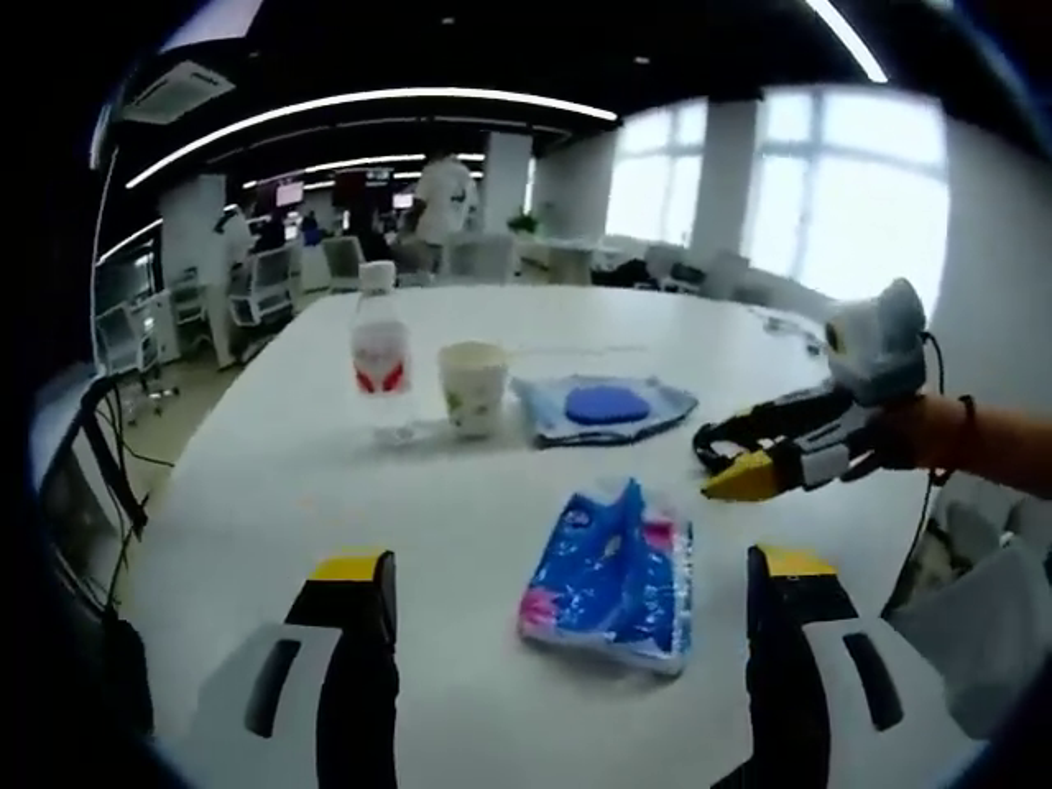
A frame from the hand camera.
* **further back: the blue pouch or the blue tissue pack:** blue pouch
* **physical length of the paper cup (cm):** 9.8
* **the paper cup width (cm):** 5.9
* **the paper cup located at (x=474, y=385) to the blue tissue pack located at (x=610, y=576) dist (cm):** 20.0
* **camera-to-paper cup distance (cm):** 31.2
